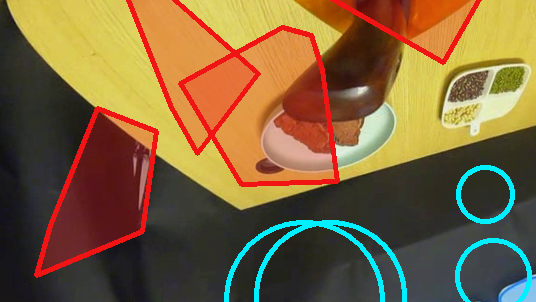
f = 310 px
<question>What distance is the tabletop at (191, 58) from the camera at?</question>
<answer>The range from the camera to the tabletop at (191, 58) is 31.8 cm.</answer>
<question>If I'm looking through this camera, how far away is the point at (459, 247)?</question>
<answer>The point at (459, 247) is at a depth of 48.7 cm.</answer>
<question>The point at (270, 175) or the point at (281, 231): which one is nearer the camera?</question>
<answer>Comparing how far the point at (270, 175) and the point at (281, 231) are from the camera, the nearer is the point at (270, 175).</answer>
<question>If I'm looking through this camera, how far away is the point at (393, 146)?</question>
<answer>The point at (393, 146) sits 53.6 cm from the camera.</answer>
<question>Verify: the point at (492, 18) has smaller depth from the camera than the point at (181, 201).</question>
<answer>Yes</answer>
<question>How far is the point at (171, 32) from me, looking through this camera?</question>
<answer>Along the camera's viewing axis, the point at (171, 32) is 28.5 cm out.</answer>
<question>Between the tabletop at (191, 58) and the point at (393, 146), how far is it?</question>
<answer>The tabletop at (191, 58) lies at a distance from the point at (393, 146) of about 40.7 cm.</answer>
